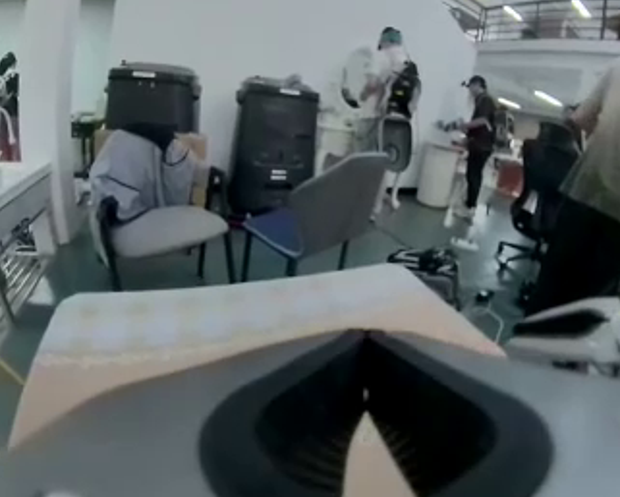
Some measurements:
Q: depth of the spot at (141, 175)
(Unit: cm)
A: Roughly 117.3 centimeters.
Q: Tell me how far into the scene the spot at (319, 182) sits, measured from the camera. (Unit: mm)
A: 884 millimeters.
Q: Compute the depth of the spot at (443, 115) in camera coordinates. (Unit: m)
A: I'd estimate 3.085 meters.
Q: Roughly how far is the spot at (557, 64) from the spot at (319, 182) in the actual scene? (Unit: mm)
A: approx 5091 millimeters
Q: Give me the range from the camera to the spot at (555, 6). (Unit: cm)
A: It's about 294.2 centimeters away.
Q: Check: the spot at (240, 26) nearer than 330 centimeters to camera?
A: Yes
